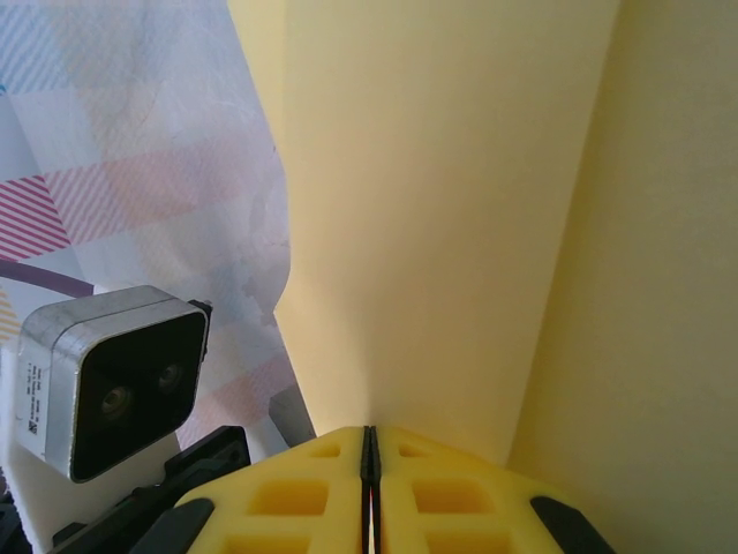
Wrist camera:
Depth-wise, of pixel (474, 506) and pixel (137, 304), the nearer is pixel (474, 506).
Depth-wise, of pixel (127, 24) and pixel (96, 454), the nearer is pixel (96, 454).
Depth-wise, of pixel (675, 164) and pixel (99, 240), the nearer is pixel (675, 164).
The 3D distance between pixel (137, 304) and pixel (675, 164) comes to 12.9 cm.
The distance between the lens and pixel (163, 367) is 13.0 cm.
A straight line from pixel (127, 24) to pixel (474, 506) would be 16.9 cm long.
